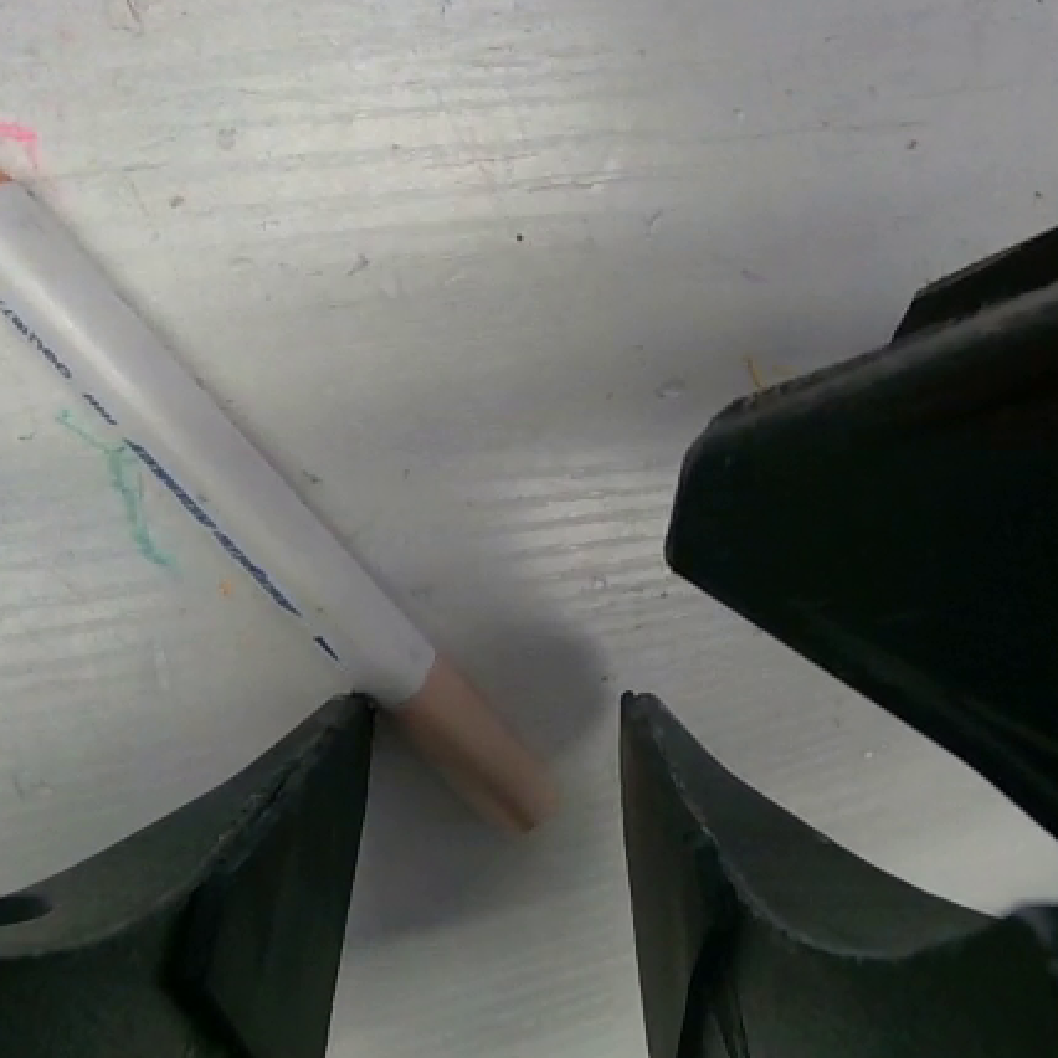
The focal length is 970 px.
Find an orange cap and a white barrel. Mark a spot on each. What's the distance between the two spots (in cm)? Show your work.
Orange cap: pixel (475, 743), depth ≈ 15.2 cm
White barrel: pixel (150, 425), depth ≈ 13.6 cm
Offset in the image plane ≈ 6.5 cm
Depth offset = 15.2 - 13.6 = 1.6 cm
Total distance = √(offset in the image plane² + depth offset²) = √(6.5² + 1.6²) = 6.7 cm
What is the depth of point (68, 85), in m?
0.125
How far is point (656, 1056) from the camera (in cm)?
11.5
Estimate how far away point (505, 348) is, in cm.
14.5
